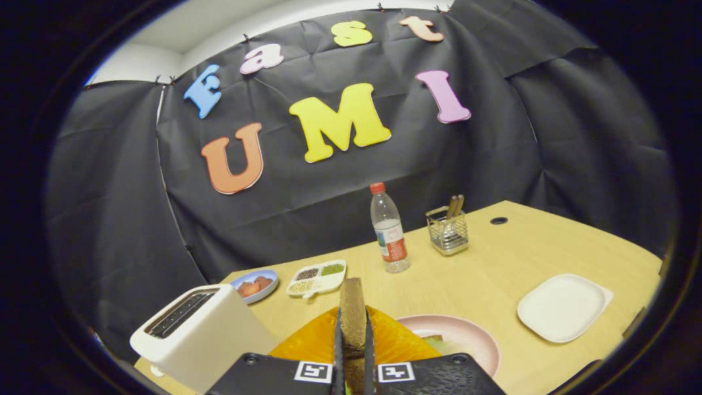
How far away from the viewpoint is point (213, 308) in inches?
6.88

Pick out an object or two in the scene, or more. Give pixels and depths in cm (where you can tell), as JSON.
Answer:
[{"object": "white toaster", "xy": [198, 337]}, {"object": "water bottle", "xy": [389, 231]}, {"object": "pink plate", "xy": [465, 340], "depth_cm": 17.4}, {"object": "orange mat", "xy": [310, 343], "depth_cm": 8.1}, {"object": "wooden table", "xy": [482, 261], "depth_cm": 36.7}, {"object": "white tray", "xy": [564, 307]}]

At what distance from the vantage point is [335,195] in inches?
31.57

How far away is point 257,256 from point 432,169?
82.9cm

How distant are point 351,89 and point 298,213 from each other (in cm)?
61.8

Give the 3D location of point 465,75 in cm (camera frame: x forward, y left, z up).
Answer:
(71.2, -51.0, 66.6)

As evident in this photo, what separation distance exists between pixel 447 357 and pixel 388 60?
105.5 centimetres

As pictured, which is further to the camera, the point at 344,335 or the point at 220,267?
the point at 220,267

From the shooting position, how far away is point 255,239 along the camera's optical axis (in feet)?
2.657

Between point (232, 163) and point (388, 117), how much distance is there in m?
0.681

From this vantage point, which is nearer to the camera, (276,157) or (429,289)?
(429,289)

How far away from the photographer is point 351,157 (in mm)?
796

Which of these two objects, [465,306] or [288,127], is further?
[288,127]

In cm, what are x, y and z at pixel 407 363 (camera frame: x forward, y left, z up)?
(5.7, -2.2, -7.6)

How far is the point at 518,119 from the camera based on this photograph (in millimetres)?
678

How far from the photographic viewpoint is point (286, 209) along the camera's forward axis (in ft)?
2.641

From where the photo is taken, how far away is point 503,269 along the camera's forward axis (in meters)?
0.306

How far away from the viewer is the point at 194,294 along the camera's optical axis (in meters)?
0.242
